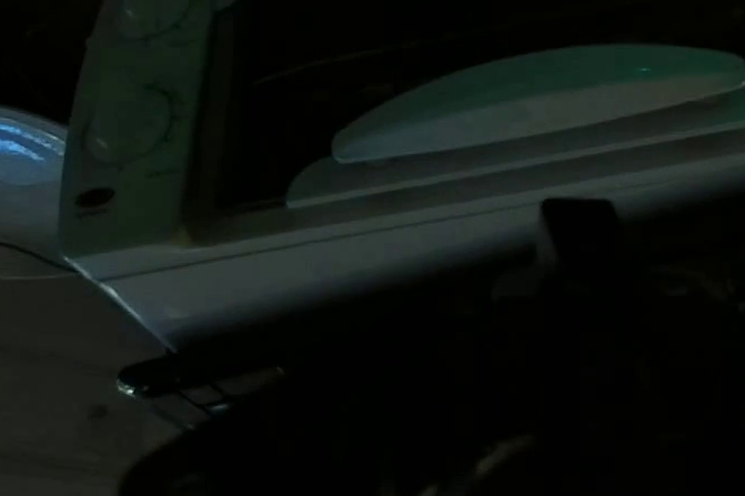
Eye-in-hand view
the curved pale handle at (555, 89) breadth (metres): 0.03
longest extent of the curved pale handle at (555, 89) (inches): 6
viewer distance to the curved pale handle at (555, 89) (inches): 11
